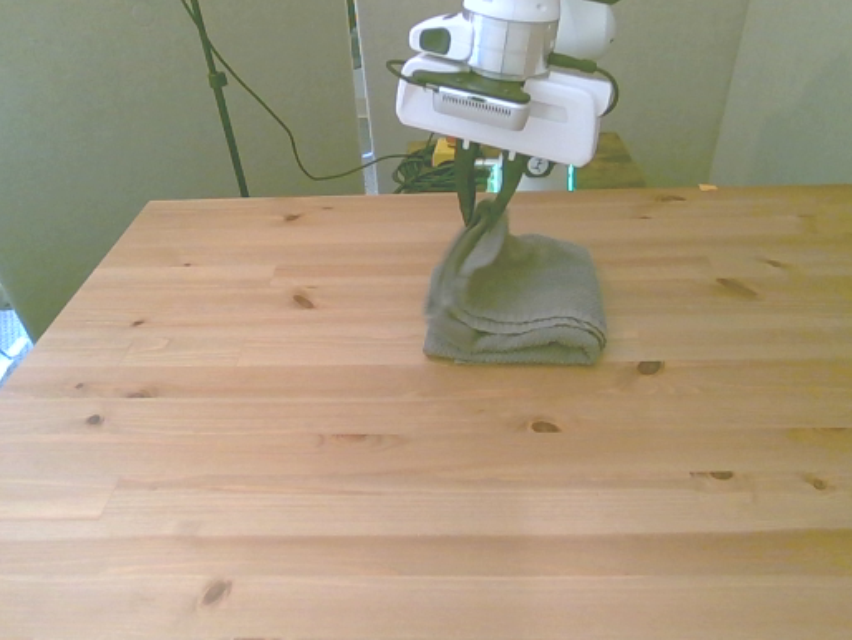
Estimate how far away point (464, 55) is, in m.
0.579
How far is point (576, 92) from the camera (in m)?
0.578
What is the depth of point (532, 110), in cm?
60.3
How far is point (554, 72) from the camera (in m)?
0.591
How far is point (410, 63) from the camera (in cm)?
61.8
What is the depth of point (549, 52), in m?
0.582
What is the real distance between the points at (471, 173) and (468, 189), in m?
0.019
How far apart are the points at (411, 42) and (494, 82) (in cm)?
8.7
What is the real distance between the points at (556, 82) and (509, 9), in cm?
7.9
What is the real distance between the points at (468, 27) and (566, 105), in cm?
11.2
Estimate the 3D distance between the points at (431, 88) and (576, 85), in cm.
14.0
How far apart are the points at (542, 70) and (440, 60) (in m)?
0.095
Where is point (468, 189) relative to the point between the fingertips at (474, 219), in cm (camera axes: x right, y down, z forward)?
-0.8, -3.0, -2.6
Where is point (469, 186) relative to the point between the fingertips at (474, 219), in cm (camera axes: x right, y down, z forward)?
-0.7, -3.3, -2.8
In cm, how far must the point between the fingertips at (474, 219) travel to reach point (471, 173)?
5.9
